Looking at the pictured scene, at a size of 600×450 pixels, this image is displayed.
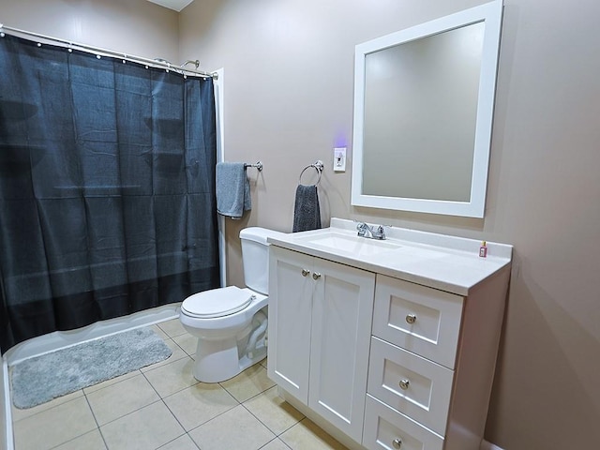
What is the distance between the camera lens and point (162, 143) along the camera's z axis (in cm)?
242

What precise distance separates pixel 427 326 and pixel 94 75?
7.80ft

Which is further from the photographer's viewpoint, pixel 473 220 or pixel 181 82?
pixel 181 82

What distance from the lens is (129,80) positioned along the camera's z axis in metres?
2.21

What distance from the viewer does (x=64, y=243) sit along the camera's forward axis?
2102mm

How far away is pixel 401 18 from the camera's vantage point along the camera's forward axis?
1499 millimetres

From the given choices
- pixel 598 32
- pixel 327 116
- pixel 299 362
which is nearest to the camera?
pixel 598 32

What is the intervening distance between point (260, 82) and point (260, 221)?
962 millimetres

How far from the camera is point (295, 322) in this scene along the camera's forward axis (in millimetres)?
1538

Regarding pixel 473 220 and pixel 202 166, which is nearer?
pixel 473 220

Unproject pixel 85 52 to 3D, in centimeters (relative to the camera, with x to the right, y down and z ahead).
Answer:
(-133, -108, 203)

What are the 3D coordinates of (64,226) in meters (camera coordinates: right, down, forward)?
(-1.51, 0.01, 2.09)

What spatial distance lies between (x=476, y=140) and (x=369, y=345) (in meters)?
0.93

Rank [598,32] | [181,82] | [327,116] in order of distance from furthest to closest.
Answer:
[181,82]
[327,116]
[598,32]

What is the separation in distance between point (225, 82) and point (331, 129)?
3.86ft

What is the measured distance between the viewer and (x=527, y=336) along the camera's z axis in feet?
4.22

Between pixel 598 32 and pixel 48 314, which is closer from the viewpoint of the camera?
pixel 598 32

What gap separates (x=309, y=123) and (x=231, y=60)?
3.25ft

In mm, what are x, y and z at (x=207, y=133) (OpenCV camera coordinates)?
(-737, -730, 2602)

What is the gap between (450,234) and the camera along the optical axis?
145 cm

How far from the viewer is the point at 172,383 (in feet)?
6.10

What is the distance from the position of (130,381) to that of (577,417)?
6.92 feet

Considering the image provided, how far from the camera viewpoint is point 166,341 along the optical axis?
2.31 m
